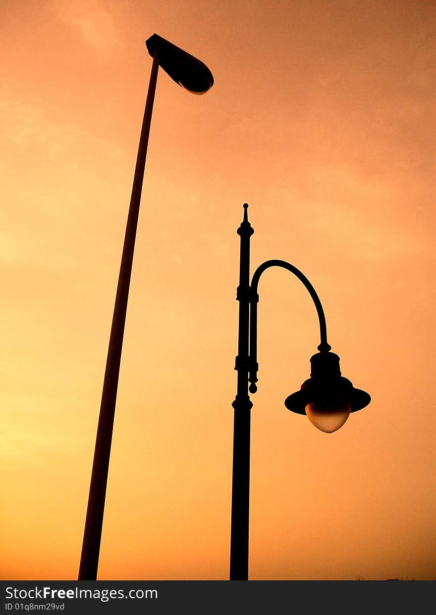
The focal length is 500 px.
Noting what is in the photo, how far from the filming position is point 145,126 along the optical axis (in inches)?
259

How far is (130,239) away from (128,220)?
29cm

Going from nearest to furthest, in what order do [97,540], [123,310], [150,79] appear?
[97,540], [123,310], [150,79]

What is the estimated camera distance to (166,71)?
825 cm

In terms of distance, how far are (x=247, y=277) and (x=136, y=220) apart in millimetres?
1455

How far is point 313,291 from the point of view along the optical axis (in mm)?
5805

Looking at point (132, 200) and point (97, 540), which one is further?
point (132, 200)

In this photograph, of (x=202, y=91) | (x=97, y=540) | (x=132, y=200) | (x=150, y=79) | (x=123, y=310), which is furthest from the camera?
(x=202, y=91)

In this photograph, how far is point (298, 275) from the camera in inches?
231

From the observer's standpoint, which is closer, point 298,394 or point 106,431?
point 106,431

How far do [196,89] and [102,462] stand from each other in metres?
6.59

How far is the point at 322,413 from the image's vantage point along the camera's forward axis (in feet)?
17.3

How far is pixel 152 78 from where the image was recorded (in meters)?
7.11

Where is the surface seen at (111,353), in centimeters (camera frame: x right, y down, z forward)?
(-98, 43, 461)

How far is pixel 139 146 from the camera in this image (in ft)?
21.2

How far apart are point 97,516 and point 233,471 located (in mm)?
1126

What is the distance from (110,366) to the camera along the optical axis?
14.9 ft

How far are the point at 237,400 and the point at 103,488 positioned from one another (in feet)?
4.32

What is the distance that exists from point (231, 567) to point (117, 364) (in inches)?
77.2

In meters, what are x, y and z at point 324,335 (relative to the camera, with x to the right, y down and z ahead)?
(1.22, 0.32, 5.70)

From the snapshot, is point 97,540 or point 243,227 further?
point 243,227

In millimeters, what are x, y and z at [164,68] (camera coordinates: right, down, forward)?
(-869, -3876, 8047)

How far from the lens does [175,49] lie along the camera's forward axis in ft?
25.8
